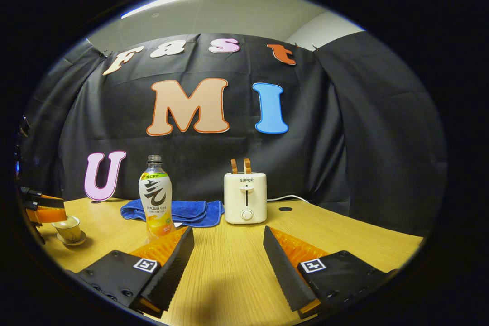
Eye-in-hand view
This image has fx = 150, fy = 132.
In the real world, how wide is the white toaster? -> 12.6 centimeters
